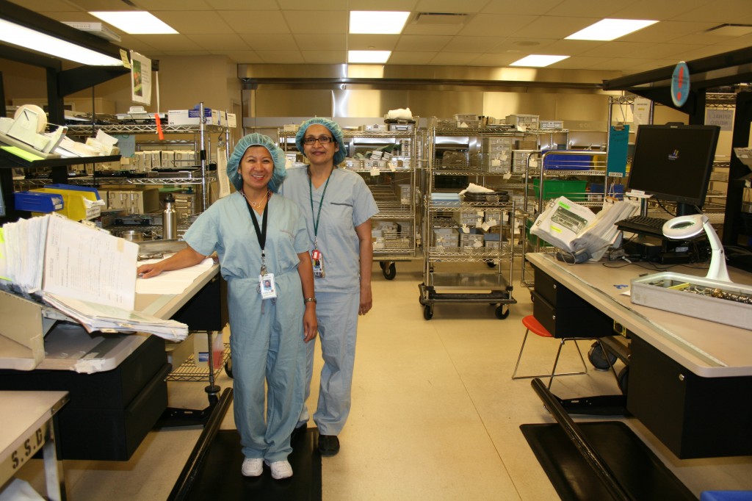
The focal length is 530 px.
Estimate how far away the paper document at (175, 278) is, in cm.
202.9
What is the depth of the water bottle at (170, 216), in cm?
297.9
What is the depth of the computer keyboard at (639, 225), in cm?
256.1
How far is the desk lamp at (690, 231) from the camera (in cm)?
200.8
